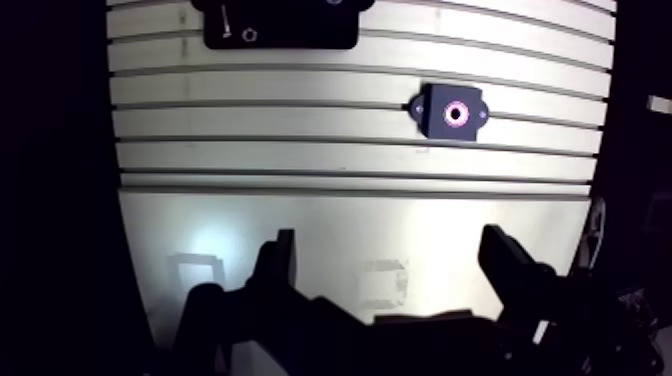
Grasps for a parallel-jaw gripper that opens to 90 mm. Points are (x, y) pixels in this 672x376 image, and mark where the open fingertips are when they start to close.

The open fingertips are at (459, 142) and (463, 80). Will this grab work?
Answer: Yes

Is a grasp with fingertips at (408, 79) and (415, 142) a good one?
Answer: No

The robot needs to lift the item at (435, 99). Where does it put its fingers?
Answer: [[448, 142], [452, 79]]

